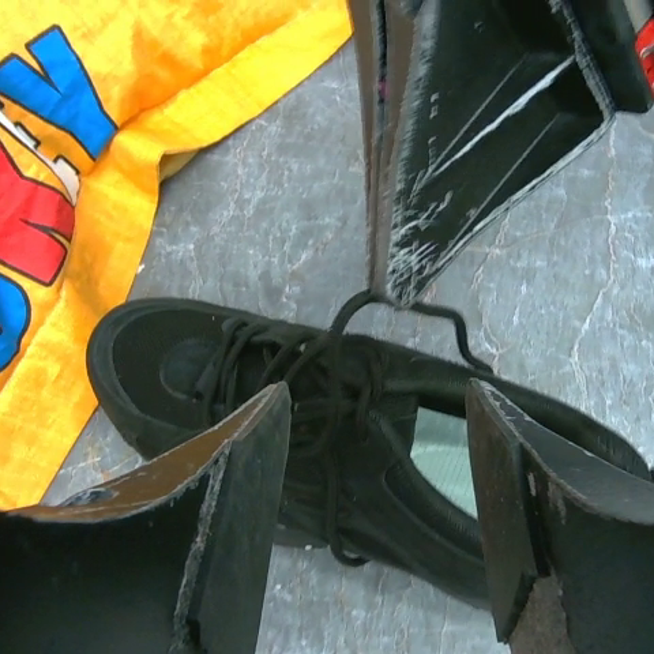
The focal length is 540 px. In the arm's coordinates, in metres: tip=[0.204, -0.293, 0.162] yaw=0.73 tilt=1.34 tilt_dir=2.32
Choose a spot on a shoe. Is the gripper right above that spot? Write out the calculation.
Shoe: pixel (374, 491)
Where the gripper would land: (389, 437)
Offset right in the image ~ -0.008 m
Offset up in the image ~ -0.016 m
Image right, in the arm's axes = (cos(yaw), sin(yaw)) = (cos(0.73), sin(0.73)) = (0.745, 0.667)
Image up, in the arm's axes = (-sin(yaw), cos(yaw)) = (-0.667, 0.745)
Move = offset right * image right + offset up * image up = -0.008 * (0.745, 0.667) + (-0.016) * (-0.667, 0.745) = (0.005, -0.017) m
Target = tip + move = (0.204, -0.293) + (0.005, -0.017) = (0.209, -0.310) m
Distance to move = sqrt(0.005**2 + (-0.017)**2) = 0.018 m
Lined up (within 0.02 m)? 0.018 < 0.02, so yes
